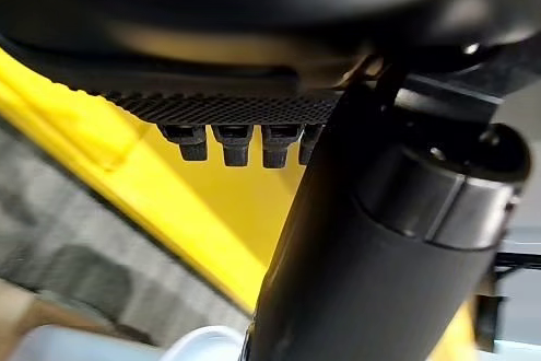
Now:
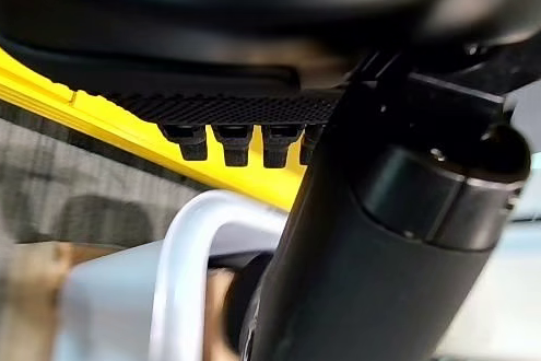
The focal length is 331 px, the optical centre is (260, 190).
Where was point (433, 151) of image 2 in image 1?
on the gripper
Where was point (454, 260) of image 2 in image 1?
on the gripper
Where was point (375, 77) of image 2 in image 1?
on the gripper
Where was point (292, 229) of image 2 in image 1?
on the gripper
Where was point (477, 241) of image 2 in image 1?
on the gripper
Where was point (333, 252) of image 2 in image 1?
on the gripper
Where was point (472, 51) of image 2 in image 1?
on the gripper
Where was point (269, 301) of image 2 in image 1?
on the gripper
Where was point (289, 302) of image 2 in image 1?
on the gripper
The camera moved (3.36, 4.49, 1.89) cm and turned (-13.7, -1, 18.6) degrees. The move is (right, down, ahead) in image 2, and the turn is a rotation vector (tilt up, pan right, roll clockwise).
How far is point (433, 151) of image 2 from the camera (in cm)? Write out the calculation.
Match in image 1: it moves with the camera, so can't triangulate
Depth ≈ 6.1 cm
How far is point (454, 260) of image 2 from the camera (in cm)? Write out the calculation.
Match in image 1: it moves with the camera, so can't triangulate
Depth ≈ 6.7 cm
